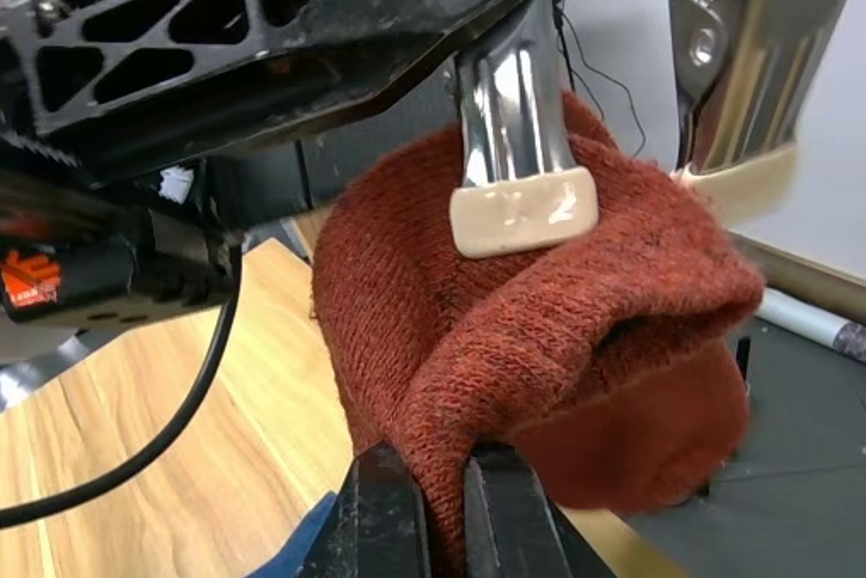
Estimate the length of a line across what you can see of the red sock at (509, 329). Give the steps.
Real size ≈ 6.2 cm
Edge pixels: (337, 382), (743, 258)
Size in pixels = √((743 - 337)² + (382 - 258)²) = 425 px
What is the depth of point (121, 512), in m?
0.399
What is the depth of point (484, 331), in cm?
8.6
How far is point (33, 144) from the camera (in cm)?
9.0
